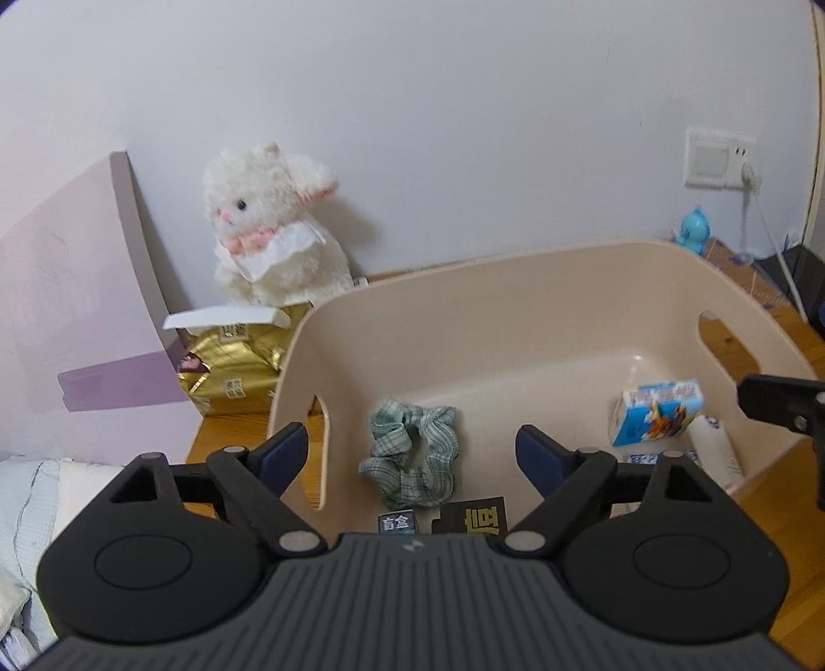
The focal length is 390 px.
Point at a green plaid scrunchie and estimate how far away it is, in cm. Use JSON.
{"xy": [412, 454], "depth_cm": 27.1}
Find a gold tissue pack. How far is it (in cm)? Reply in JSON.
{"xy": [232, 361], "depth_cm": 34.1}
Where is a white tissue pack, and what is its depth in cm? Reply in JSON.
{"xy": [713, 454], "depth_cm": 19.8}
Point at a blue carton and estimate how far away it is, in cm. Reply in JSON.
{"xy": [657, 412], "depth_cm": 22.6}
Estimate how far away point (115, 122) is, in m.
0.358
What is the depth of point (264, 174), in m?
0.353
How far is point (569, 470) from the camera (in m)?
0.102
